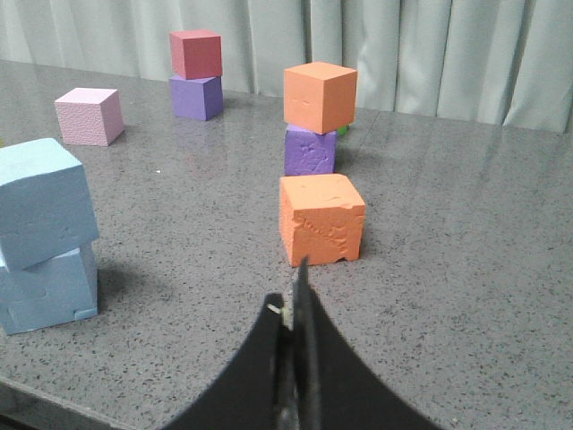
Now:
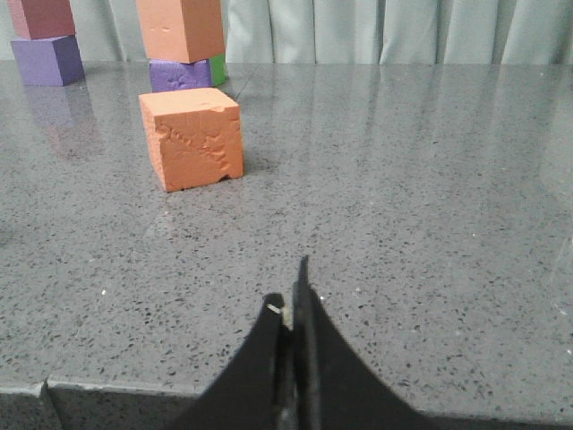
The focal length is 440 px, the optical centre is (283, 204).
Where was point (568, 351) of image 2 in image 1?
out of view
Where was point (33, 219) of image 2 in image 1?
[187, 276]
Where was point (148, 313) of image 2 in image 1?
hidden
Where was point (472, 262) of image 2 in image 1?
[566, 410]
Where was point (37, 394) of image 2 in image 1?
out of view
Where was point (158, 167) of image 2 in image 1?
[287, 243]
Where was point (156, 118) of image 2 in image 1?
[295, 211]
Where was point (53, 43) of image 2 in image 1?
[203, 85]
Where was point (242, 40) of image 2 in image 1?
[366, 88]
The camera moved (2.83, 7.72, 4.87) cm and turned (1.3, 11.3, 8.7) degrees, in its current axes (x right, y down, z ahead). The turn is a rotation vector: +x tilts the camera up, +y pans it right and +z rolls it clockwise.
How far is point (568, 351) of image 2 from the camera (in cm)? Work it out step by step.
Match in image 1: out of view, so can't triangulate
Depth ≈ 19.5 cm
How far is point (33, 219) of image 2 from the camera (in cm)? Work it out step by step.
Match in image 1: (187, 276)
Lens distortion: small
Corrected for the turn = (187, 276) rotated by (-1.3, -11.3, -8.7) degrees = (104, 313)
Shift in y = 313 - 219 = 94 px
Pixels from centre = 313 - 204 = 109 px
Depth = (focal length * move down - pixels from centre * move ahead) / shift = (440 * 7.72 - 109 * 4.87) / 94 = (3396.8 - 530.83) / 94 = 2865.97 / 94 = 30.5 cm
